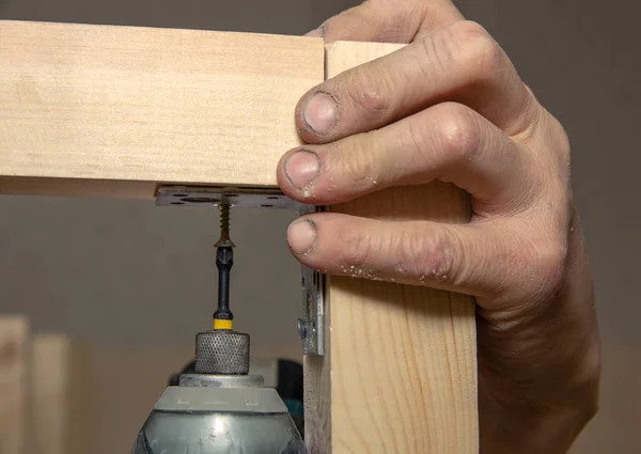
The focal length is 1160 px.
measured depth of the screw at pixel (x=224, y=228) (metres) = 0.441
width of the knurled chuck collar (metres) = 0.019
the knurled chuck collar distance from lens (metres) = 0.424
